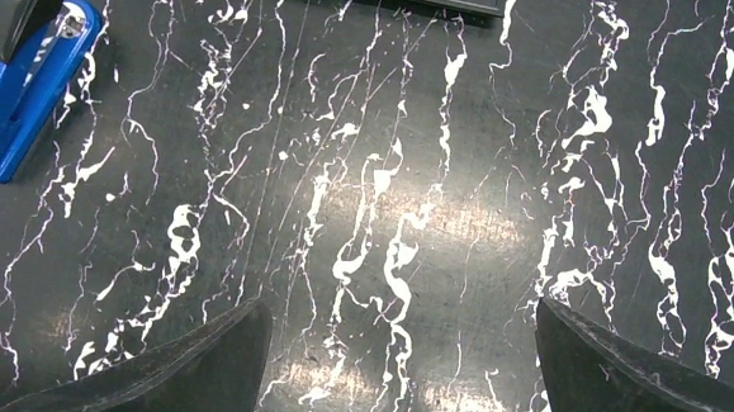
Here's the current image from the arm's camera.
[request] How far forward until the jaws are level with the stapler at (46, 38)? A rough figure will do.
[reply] 27 cm
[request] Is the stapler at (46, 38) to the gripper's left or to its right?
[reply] Left
